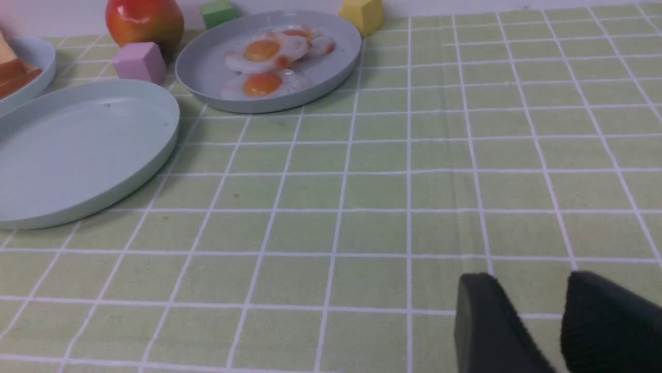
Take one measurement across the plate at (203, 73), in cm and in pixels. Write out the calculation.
True size ~ 18.4 cm
Edges: (176, 74), (360, 50)
Size in the image = sqrt((360 - 176)**2 + (74 - 50)**2) = 186 px
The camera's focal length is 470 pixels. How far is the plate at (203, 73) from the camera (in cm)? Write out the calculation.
Distance from the camera = focal length * true size / size in the image = 470 * 18.4 / 186 = 46.5 cm
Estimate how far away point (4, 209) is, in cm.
36.6
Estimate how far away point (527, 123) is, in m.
0.38
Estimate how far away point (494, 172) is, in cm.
33.9
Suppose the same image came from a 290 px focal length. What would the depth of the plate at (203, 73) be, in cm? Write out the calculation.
Distance from the camera = focal length * true size / size in the image = 290 * 18.4 / 186 = 28.7 cm
